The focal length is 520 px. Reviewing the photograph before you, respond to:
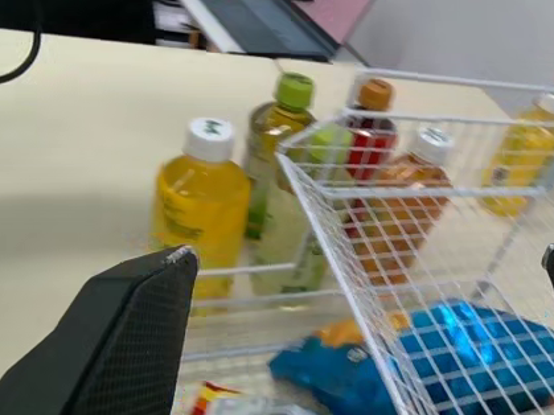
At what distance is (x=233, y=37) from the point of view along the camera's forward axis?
3.680 feet

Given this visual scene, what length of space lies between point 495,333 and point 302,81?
22.4 centimetres

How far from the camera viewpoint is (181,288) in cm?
9.4

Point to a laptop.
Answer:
[274,24]

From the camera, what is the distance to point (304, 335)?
1.328 ft

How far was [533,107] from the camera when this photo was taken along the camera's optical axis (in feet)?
1.752

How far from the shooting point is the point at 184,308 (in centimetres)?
9.7

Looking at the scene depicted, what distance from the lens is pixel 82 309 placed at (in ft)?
0.237

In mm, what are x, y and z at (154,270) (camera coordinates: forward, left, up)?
(82, 19, -10)

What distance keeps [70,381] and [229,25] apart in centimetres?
118.9

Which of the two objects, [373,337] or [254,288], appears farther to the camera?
[254,288]

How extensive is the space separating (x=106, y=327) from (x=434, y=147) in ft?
1.111

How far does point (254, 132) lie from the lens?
40.3cm

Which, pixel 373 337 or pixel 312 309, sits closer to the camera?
pixel 373 337

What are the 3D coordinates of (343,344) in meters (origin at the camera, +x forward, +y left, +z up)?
(0.296, -0.039, -0.079)

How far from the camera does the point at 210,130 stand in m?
0.324

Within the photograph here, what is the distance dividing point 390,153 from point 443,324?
139mm

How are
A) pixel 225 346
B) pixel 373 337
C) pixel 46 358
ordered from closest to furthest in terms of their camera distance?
pixel 46 358
pixel 373 337
pixel 225 346
